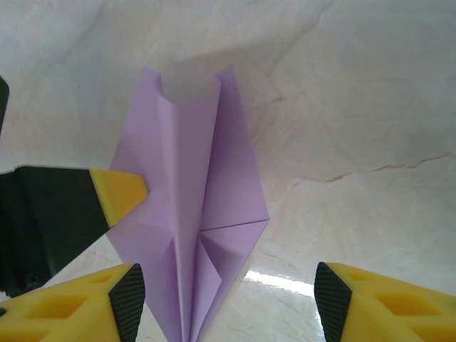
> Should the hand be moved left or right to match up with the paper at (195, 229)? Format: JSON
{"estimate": "left"}
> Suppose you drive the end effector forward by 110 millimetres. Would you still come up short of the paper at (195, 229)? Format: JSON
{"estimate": false}
